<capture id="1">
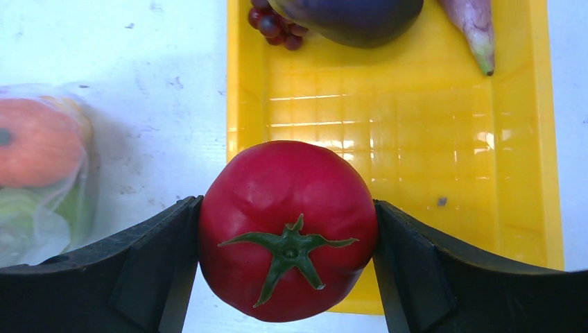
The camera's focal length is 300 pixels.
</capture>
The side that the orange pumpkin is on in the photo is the left.
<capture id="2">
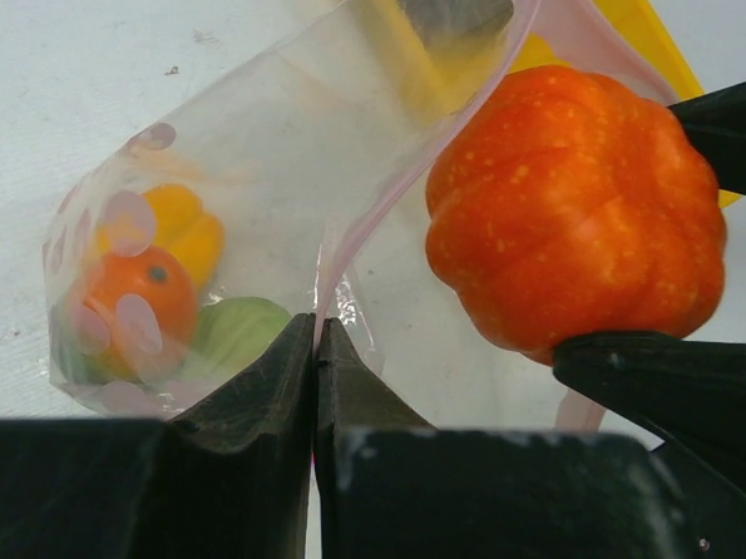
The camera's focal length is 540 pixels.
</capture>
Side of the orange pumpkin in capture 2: right.
